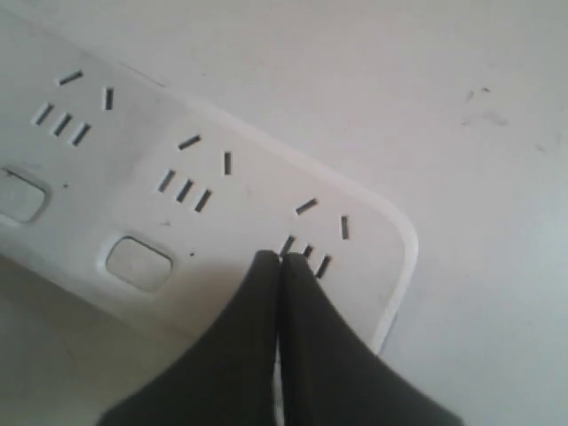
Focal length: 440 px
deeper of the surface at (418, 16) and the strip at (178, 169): The surface at (418, 16)
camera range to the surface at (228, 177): 5.5 inches
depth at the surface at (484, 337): 5.5 inches
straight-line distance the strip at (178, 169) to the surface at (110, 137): 1.0 inches
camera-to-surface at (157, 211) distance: 5.3 inches
